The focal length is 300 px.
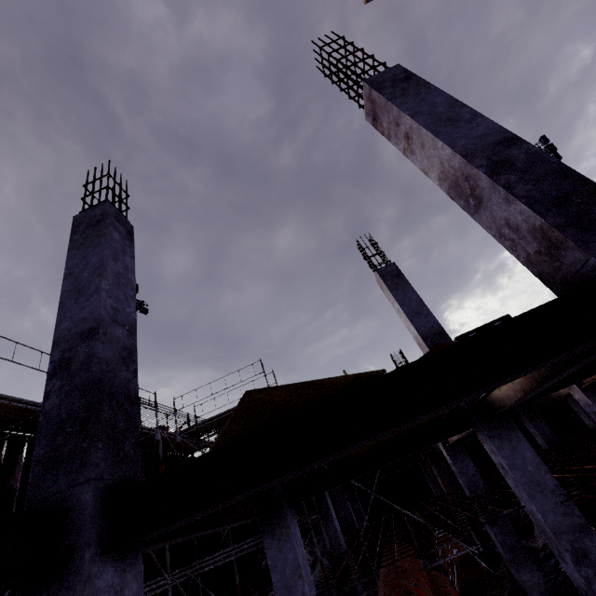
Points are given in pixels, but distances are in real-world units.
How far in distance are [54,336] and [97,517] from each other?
6.76 ft

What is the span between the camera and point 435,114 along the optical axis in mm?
3727

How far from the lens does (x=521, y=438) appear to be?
5.86 m

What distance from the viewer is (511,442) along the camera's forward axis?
586 cm

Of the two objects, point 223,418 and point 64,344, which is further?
point 223,418

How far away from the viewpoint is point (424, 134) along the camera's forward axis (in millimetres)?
3705

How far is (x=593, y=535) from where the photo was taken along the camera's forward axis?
496 cm

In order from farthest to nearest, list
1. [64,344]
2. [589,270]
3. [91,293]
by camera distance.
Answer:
[91,293], [64,344], [589,270]

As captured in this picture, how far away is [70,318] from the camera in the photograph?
3.51m

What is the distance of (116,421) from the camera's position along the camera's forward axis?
2.97 m

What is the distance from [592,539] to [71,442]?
777 centimetres

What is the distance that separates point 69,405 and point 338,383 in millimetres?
2628

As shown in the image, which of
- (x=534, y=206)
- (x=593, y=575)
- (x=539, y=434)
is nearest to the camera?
(x=534, y=206)

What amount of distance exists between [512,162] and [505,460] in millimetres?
5579

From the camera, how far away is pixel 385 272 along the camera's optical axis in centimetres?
859

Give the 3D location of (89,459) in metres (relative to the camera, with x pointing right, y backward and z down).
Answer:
(-1.77, -2.54, 1.37)

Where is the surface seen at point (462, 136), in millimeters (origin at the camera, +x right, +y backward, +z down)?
(1873, -3396, -1842)

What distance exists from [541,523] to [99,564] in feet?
22.8

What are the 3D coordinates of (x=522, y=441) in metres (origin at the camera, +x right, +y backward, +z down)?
(4.40, -5.83, 2.81)

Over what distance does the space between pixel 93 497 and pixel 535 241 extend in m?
4.44

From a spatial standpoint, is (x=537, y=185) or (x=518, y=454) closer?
(x=537, y=185)

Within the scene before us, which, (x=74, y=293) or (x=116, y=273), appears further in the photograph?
(x=116, y=273)

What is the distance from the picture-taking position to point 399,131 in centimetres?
421
